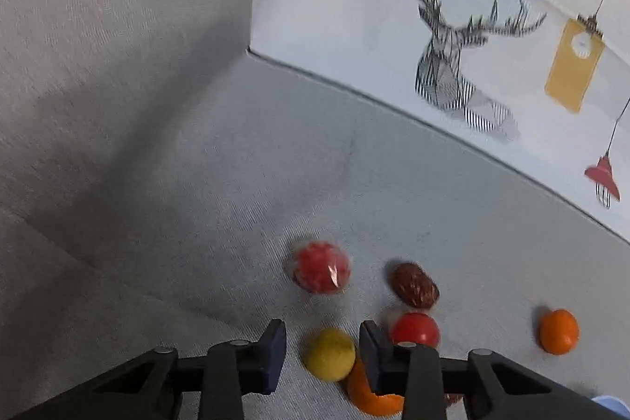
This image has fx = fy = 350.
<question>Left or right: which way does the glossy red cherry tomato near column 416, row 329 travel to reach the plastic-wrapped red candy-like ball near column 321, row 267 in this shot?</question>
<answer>Left.</answer>
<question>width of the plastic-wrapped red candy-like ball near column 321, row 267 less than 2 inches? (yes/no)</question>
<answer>Yes.</answer>
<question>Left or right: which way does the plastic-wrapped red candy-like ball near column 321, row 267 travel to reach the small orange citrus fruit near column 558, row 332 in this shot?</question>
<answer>Right.</answer>
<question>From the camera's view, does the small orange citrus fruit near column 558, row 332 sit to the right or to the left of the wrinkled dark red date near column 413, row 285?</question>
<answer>Right.</answer>
